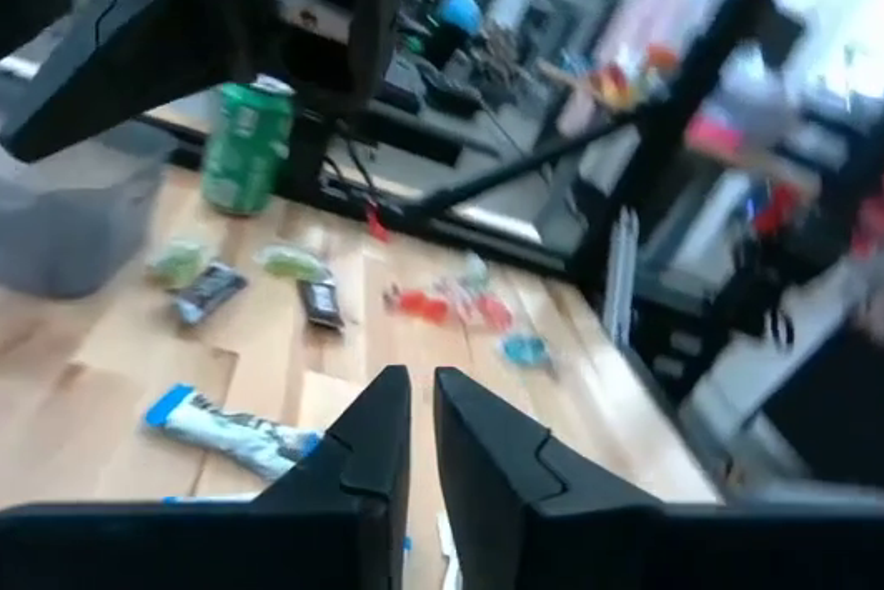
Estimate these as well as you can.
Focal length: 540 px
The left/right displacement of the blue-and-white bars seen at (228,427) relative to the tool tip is 86 mm left.
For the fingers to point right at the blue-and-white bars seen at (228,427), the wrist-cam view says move down.
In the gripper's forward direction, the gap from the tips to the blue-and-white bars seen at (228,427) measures 142 mm.
